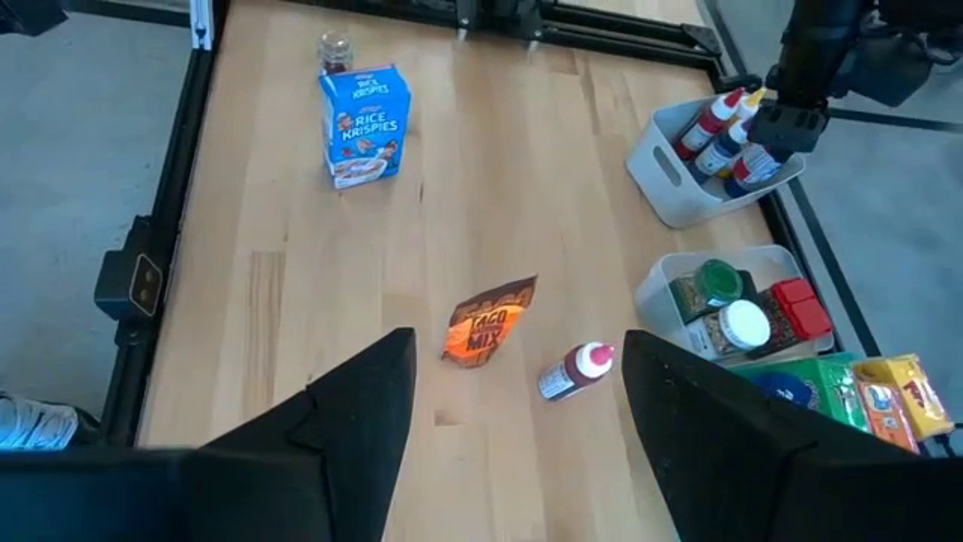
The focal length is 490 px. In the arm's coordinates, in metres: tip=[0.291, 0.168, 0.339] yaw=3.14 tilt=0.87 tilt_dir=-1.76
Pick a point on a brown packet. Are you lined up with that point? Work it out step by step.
Brown packet: pixel (486, 315)
Going straight down, the gripper lands at: (401, 479)
Offset right in the picture ≈ 0.056 m
Offset up in the picture ≈ 0.123 m
Picture right, in the arm's axes = (cos(yaw), sin(yaw)) = (cos(3.14), sin(3.14)) = (-1.000, 0.002)
Picture up, in the arm's axes = (-sin(yaw), cos(yaw)) = (-0.002, -1.000)
Move = offset right × picture right + offset up × picture up = 0.056 × (-1.000, 0.002) + 0.123 × (-0.002, -1.000) = (-0.056, -0.123) m
Target = tip + move = (0.291, 0.168) + (-0.056, -0.123) = (0.235, 0.045) m
Distance to move = √((-0.056)² + (-0.123)²) = 0.135 m
Lined up (within 0.02 m)? 0.135 ≥ 0.02, so no
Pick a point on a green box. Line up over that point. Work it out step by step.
Green box: pixel (823, 371)
Going straight down, the gripper lands at: (401, 479)
Offset right in the picture ≈ 0.351 m
Offset up in the picture ≈ 0.084 m
Picture right, in the arm's axes = (cos(yaw), sin(yaw)) = (cos(3.14), sin(3.14)) = (-1.000, 0.002)
Picture up, in the arm's axes = (-sin(yaw), cos(yaw)) = (-0.002, -1.000)
Move = offset right × picture right + offset up × picture up = 0.351 × (-1.000, 0.002) + 0.084 × (-0.002, -1.000) = (-0.351, -0.083) m
Target = tip + move = (0.291, 0.168) + (-0.351, -0.083) = (-0.060, 0.085) m
Distance to move = √((-0.351)² + (-0.083)²) = 0.361 m
Lined up before the move (within 0.02 m)? 0.361 ≥ 0.02, so no
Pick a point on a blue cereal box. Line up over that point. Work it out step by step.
Blue cereal box: pixel (366, 92)
Going straight down, the gripper lands at: (401, 479)
Offset right in the picture ≈ -0.064 m
Offset up in the picture ≈ 0.305 m
Picture right, in the arm's axes = (cos(yaw), sin(yaw)) = (cos(3.14), sin(3.14)) = (-1.000, 0.002)
Picture up, in the arm's axes = (-sin(yaw), cos(yaw)) = (-0.002, -1.000)
Move = offset right × picture right + offset up × picture up = -0.064 × (-1.000, 0.002) + 0.305 × (-0.002, -1.000) = (0.063, -0.305) m
Target = tip + move = (0.291, 0.168) + (0.063, -0.305) = (0.354, -0.137) m
Distance to move = √(0.063² + (-0.305)²) = 0.311 m
Lined up before the move (within 0.02 m)? 0.311 ≥ 0.02, so no
